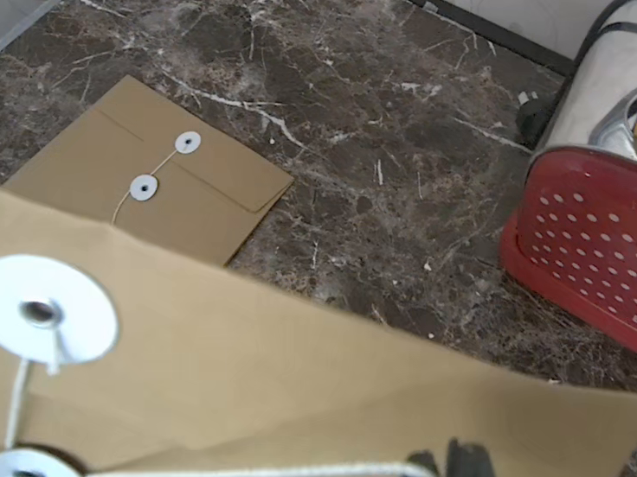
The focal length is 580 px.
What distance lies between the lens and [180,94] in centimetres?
66.4

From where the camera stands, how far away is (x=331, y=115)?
60.5 cm

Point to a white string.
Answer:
[247, 474]

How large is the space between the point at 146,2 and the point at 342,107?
11.80 inches

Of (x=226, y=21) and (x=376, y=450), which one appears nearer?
(x=376, y=450)

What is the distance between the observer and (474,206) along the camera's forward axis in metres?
0.53

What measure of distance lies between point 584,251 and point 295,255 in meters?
0.27

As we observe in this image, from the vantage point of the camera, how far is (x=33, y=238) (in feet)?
0.36

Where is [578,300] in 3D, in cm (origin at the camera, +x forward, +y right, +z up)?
(44.2, 20.8, -4.7)

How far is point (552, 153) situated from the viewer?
1.127ft

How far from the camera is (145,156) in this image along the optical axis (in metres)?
0.64

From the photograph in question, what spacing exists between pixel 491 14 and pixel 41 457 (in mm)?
612

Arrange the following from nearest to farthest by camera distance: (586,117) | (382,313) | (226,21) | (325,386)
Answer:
(325,386)
(586,117)
(382,313)
(226,21)

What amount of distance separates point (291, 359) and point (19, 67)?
729 millimetres

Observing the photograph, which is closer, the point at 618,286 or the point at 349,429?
the point at 349,429

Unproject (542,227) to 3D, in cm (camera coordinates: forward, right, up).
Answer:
(39.0, 15.8, 0.6)

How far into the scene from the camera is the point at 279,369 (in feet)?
0.40

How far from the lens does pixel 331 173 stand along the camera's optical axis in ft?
1.90
